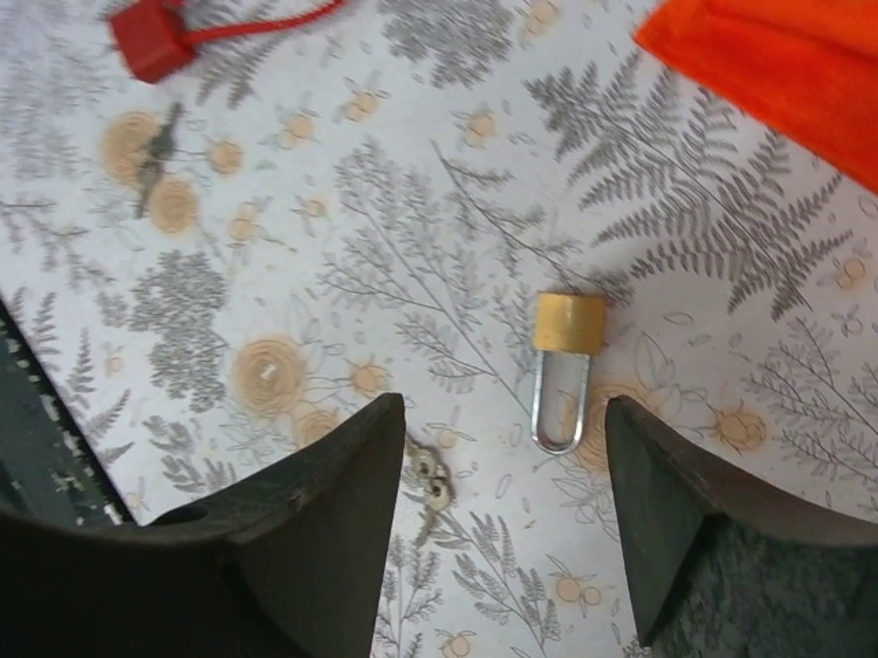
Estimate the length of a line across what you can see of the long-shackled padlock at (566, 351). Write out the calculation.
Actual size ≈ 7.4 cm
Endpoints: (558, 454), (571, 295)
Apparent size = √((571 − 558)² + (454 − 295)²) = 160 px
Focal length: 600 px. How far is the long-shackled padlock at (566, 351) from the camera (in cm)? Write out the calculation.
Depth = focal length × actual size / apparent size = 600 × 7.4 / 160 = 27.8 cm
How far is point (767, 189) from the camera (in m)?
0.26
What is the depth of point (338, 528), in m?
0.09
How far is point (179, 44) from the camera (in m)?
0.30
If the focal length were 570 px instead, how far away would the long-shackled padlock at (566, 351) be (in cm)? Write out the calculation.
Depth = focal length × actual size / apparent size = 570 × 7.4 / 160 = 26.4 cm
